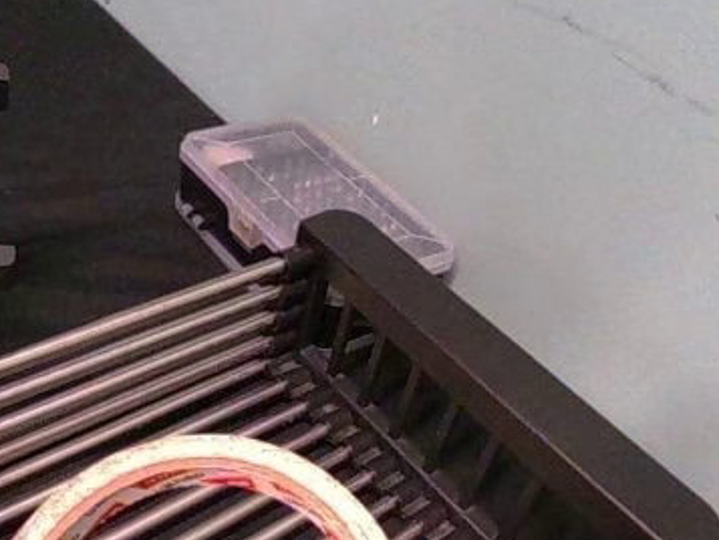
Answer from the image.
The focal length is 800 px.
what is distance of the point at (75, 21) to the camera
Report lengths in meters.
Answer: 0.666 m
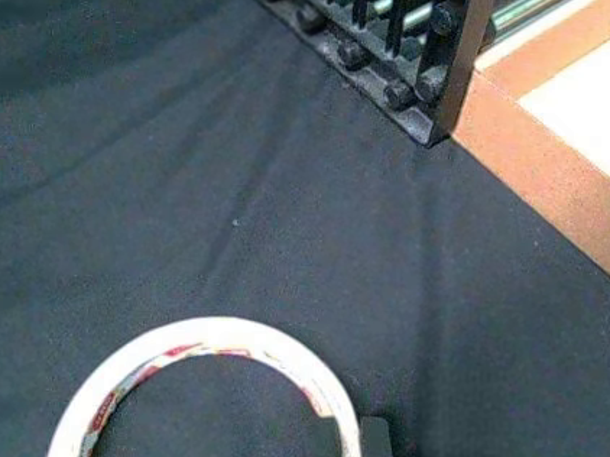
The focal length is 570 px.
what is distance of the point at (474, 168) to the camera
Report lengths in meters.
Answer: 0.236 m
